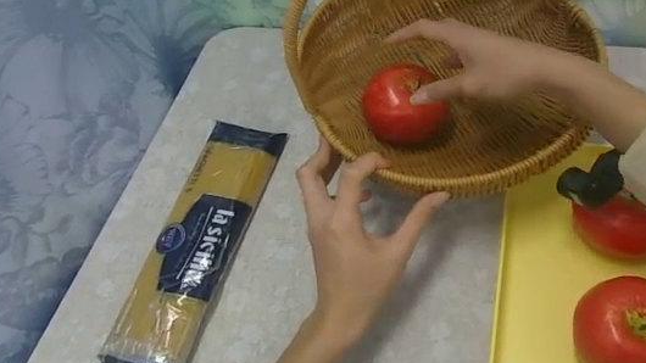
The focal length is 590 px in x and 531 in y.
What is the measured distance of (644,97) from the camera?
0.356m

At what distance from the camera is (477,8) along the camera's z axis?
1.875 feet

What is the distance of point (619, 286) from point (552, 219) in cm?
10.9

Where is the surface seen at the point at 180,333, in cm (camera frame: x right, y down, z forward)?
(-11.3, 13.4, 52.1)

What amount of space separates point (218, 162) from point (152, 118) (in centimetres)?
11.5

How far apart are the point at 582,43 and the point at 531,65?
14.9 centimetres

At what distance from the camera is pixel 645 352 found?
381 mm

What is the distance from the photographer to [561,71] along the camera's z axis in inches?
14.84

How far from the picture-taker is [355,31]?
58.5 centimetres

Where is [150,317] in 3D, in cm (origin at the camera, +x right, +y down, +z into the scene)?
(-13.9, 12.1, 52.8)

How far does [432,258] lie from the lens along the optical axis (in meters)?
0.523

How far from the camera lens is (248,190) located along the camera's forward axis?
583mm

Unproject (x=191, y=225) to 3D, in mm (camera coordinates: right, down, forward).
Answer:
(-116, 42, 559)

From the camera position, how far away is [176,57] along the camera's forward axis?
2.441 feet

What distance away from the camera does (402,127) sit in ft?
1.747
